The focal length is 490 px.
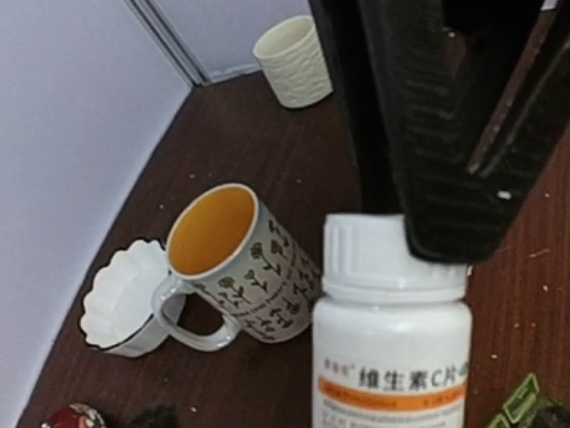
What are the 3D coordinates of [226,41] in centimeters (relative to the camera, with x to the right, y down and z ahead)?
(-10.7, -30.0, 83.5)

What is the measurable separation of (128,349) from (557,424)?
46.6 centimetres

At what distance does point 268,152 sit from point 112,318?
0.276 meters

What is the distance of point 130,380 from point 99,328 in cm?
6.8

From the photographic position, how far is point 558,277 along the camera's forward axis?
0.326 m

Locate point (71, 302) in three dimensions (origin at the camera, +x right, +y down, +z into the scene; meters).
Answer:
(-0.308, 0.128, 0.663)

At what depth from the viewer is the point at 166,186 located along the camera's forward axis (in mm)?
695

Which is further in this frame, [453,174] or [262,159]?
[262,159]

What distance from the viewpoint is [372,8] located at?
7.5cm

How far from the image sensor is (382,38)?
0.243 feet

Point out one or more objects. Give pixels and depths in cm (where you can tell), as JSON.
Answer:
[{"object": "patterned mug", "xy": [228, 255]}, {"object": "white cup", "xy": [294, 56], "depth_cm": 57.9}, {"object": "scalloped white bowl", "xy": [127, 300], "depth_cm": 55.3}]

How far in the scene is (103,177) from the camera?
29.10 inches

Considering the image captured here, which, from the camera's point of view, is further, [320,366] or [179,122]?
[179,122]

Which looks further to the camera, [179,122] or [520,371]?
[179,122]

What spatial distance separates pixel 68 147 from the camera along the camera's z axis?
690 millimetres

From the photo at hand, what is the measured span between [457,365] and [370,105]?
2.45 inches

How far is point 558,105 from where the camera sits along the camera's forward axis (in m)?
0.078

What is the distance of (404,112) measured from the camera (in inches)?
2.98
